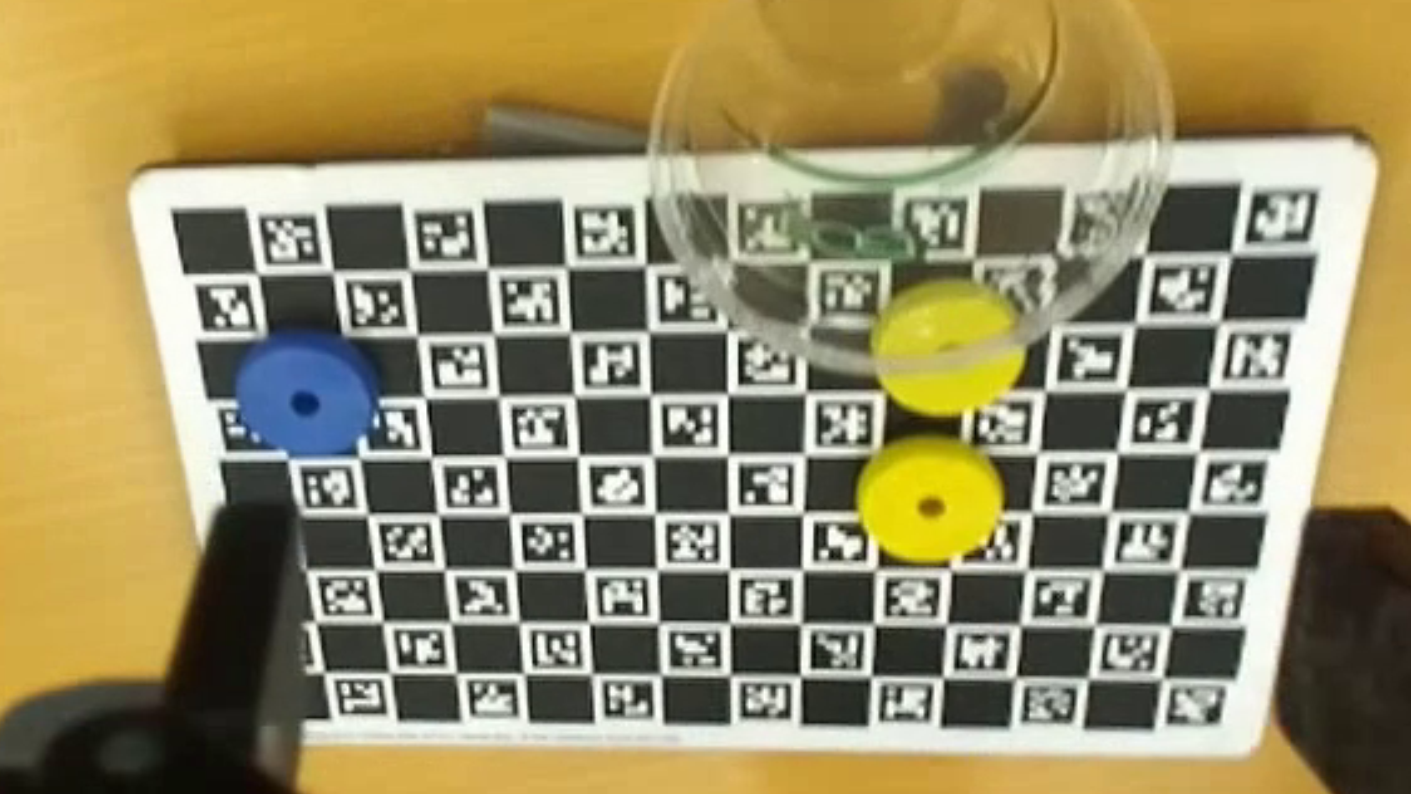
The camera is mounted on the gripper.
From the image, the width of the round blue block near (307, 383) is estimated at 38 mm.
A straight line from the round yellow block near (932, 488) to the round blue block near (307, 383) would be 165 mm long.
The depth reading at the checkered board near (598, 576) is 518 mm.
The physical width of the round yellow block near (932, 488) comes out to 37 mm.
